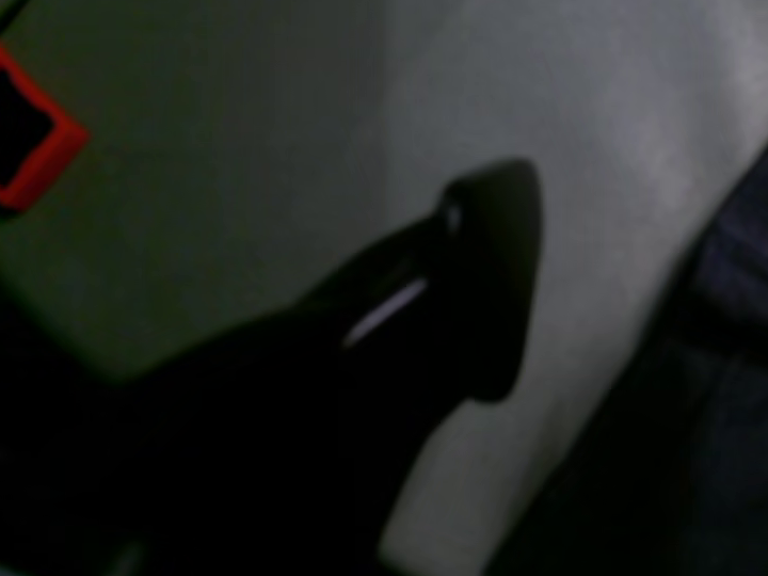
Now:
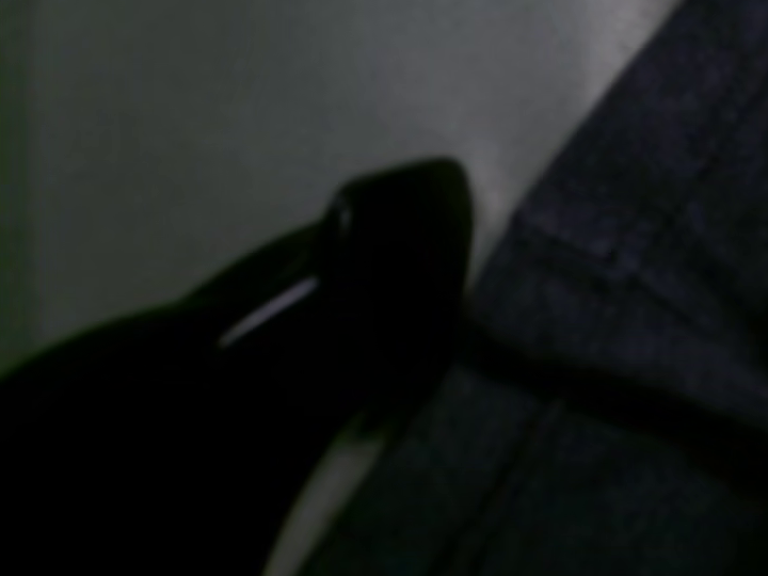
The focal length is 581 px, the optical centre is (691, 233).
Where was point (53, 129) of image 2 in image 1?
[416, 162]
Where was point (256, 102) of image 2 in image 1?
[540, 150]
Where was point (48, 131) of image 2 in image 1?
[413, 164]
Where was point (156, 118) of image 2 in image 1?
[479, 158]
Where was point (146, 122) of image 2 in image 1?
[473, 160]
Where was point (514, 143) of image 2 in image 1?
[703, 183]
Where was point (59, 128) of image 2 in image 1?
[419, 162]
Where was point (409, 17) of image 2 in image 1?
[636, 98]
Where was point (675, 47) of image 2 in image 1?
out of view
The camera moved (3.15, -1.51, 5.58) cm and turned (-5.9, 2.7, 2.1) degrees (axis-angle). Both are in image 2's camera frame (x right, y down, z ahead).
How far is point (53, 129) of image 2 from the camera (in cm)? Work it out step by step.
In image 1: (416, 162)
Lens distortion: too large to triangulate
Estimated depth ≈ 10.8 cm
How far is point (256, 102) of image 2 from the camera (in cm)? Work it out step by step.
In image 1: (540, 150)
Lens distortion: small
With the camera's turn undone = (540, 150) rotated by (5.9, -2.7, -2.1) degrees = (503, 93)
Shift in x = 503 − 256 = 247 px
Pixels from centre = 503 − 691 = -188 px
Depth = (focal length × move right − pixels from centre × move ahead) / shift = (581 × 3.15 − (-188) × 5.58) / 247 = (1830.15 − (-1049.04)) / 247 = 2879.19 / 247 = 11.7 cm
